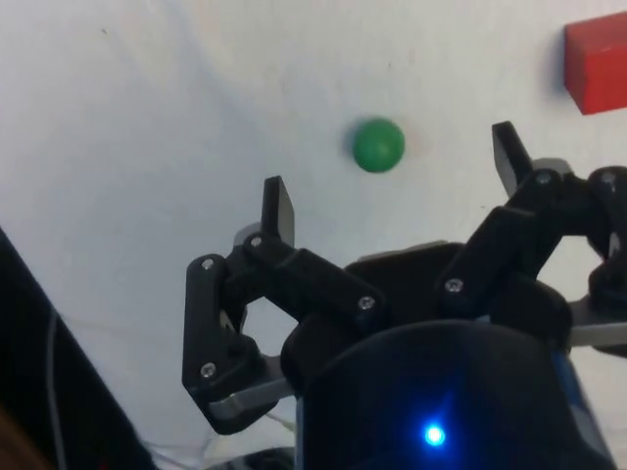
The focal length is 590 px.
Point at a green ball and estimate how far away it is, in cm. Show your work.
Location: (379, 141)
Edges: (378, 118), (378, 171)
Apparent span = 171 - 118 = 53 px
Physical span ~ 4.0 cm
Distance = focal length * physical span / apparent span = 590 * 4.0 / 53 = 44.5 cm
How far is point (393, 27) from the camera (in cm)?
43.2
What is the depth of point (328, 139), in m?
0.493
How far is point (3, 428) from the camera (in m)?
0.874
